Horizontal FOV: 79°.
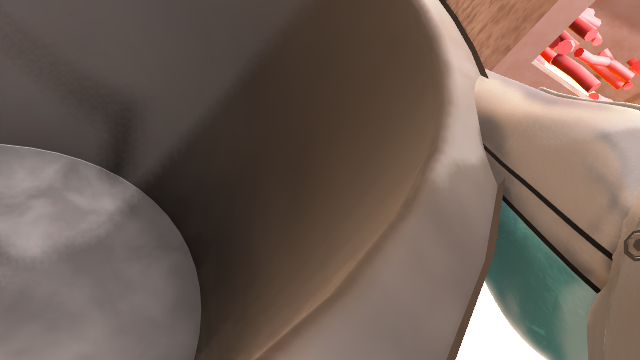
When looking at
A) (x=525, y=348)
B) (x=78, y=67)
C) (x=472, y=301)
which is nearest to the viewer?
(x=472, y=301)

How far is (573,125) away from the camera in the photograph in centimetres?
6.5

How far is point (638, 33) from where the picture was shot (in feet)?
4.466

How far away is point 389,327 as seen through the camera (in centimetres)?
3.9

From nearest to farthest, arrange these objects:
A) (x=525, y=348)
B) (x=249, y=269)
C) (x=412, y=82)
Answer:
(x=412, y=82) → (x=249, y=269) → (x=525, y=348)

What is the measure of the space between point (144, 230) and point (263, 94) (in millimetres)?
195

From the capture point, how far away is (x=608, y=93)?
151.2 cm

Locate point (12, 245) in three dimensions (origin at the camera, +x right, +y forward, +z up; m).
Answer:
(-0.232, 0.293, -0.049)

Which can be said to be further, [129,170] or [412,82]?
[129,170]

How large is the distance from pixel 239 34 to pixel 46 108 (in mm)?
198

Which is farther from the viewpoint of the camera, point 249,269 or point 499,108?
point 249,269

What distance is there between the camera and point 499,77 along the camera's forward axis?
0.341 feet

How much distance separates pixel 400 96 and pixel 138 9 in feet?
0.725

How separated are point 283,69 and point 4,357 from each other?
0.840 feet

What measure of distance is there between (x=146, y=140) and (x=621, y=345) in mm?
343

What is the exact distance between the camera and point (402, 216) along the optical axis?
0.053m

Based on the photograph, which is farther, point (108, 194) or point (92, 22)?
point (108, 194)

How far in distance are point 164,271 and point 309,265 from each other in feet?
0.841

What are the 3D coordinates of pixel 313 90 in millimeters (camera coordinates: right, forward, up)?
(-3, 193, 44)

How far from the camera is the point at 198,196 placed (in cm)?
32.2

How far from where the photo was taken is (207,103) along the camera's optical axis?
0.910 ft

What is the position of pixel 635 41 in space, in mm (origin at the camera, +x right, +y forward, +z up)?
(1118, 1379, 491)

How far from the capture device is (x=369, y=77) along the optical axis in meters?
0.150
